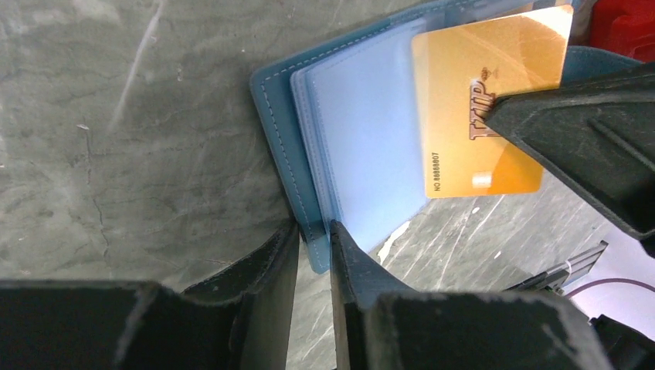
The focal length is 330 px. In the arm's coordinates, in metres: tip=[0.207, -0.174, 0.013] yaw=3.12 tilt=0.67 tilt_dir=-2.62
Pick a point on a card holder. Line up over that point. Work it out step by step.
Card holder: pixel (324, 154)
Going straight down, the gripper lands at: (313, 226)
Offset right in the picture ≈ 0.004 m
Offset up in the picture ≈ 0.035 m
Picture right, in the arm's axes = (cos(yaw), sin(yaw)) = (cos(3.12), sin(3.12)) = (-1.000, 0.022)
Picture up, in the arm's axes = (-sin(yaw), cos(yaw)) = (-0.022, -1.000)
Move = offset right * picture right + offset up * picture up = 0.004 * (-1.000, 0.022) + 0.035 * (-0.022, -1.000) = (-0.005, -0.035) m
New position = tip + move = (0.207, -0.174) + (-0.005, -0.035) = (0.202, -0.209) m
Distance to move = sqrt((-0.005)^2 + (-0.035)^2) = 0.035 m
Lined up before moving (within 0.02 m)? 0.035 >= 0.02, so no
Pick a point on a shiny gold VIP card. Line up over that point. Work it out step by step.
Shiny gold VIP card: pixel (487, 59)
Going straight down, the gripper lands at: (313, 226)
Offset right in the picture ≈ 0.071 m
Offset up in the picture ≈ 0.068 m
Picture right, in the arm's axes = (cos(yaw), sin(yaw)) = (cos(3.12), sin(3.12)) = (-1.000, 0.022)
Picture up, in the arm's axes = (-sin(yaw), cos(yaw)) = (-0.022, -1.000)
Move = offset right * picture right + offset up * picture up = 0.071 * (-1.000, 0.022) + 0.068 * (-0.022, -1.000) = (-0.072, -0.066) m
New position = tip + move = (0.207, -0.174) + (-0.072, -0.066) = (0.135, -0.240) m
Distance to move = sqrt((-0.072)^2 + (-0.066)^2) = 0.098 m
Lined up before moving (within 0.02 m)? 0.098 >= 0.02, so no
